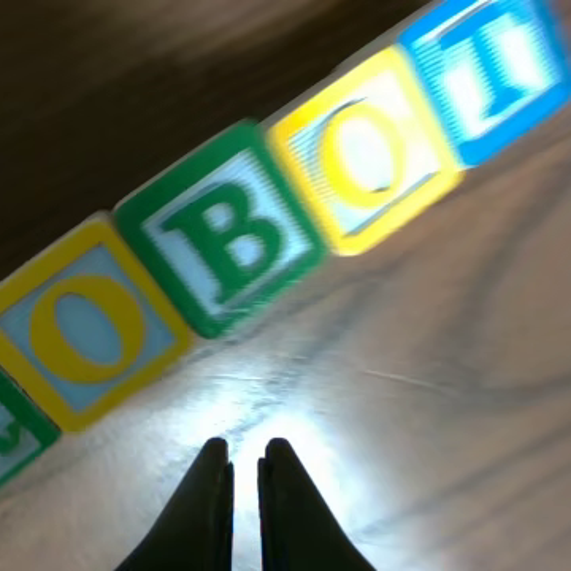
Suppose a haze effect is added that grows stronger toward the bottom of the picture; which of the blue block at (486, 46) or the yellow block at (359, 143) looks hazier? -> the yellow block
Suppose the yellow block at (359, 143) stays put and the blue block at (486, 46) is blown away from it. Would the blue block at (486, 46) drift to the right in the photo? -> yes
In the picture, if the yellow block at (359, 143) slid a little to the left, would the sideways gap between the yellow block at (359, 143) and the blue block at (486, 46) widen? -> yes
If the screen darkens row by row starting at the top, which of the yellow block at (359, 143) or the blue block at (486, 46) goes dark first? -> the blue block
